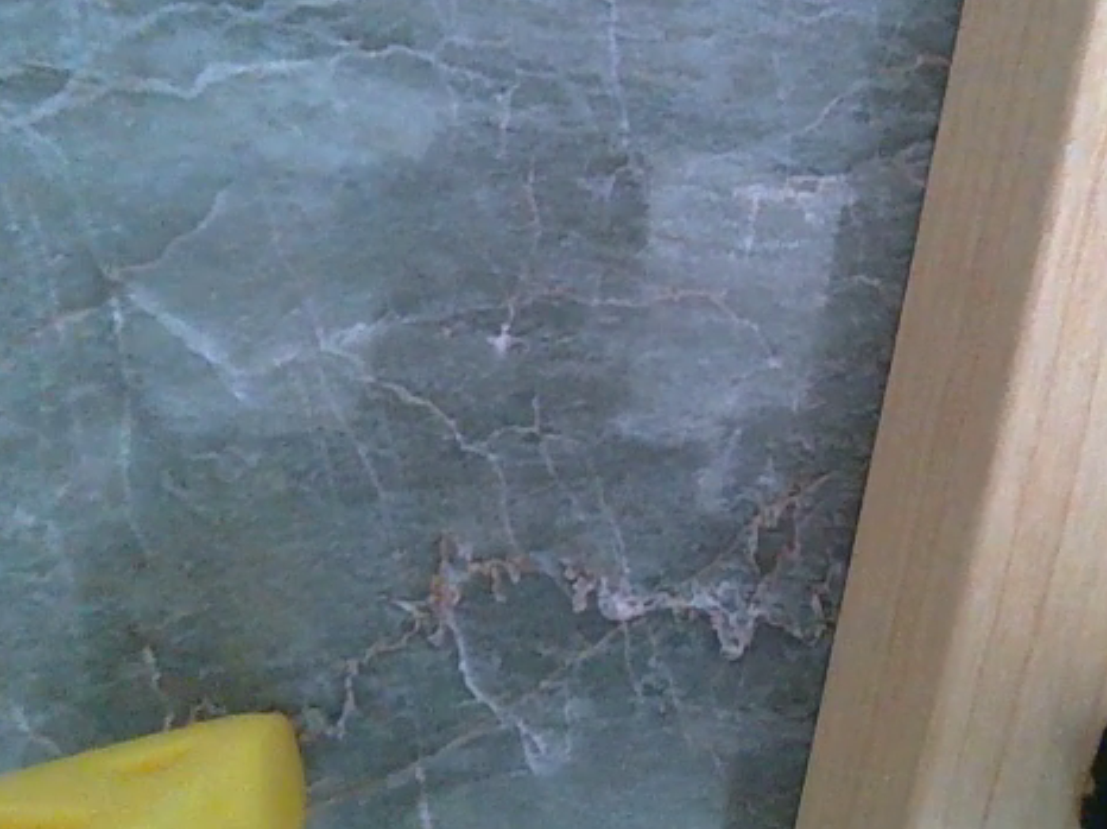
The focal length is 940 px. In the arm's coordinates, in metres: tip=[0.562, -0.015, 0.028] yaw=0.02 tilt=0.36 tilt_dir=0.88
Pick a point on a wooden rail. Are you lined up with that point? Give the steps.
Wooden rail: at (1008, 435)
Going straight down, the gripper lands at: (675, 700)
Gap right in the picture ≈ 0.025 m
Gap up in the picture ≈ 0.035 m
Picture right, in the arm's axes = (cos(yaw), sin(yaw)) = (cos(0.02), sin(0.02)) = (1.000, 0.020)
Picture up, in the arm's axes = (-sin(yaw), cos(yaw)) = (-0.020, 1.000)
Move = gap right · picture right + gap up · picture up = 0.025 · (1.000, 0.020) + 0.035 · (-0.020, 1.000) = (0.024, 0.036) m
New position = tip + move = (0.562, -0.015) + (0.024, 0.036) = (0.586, 0.021) m
Distance to move = √(0.024² + 0.036²) = 0.043 m
Lined up (within 0.02 m)? 0.043 ≥ 0.02, so no
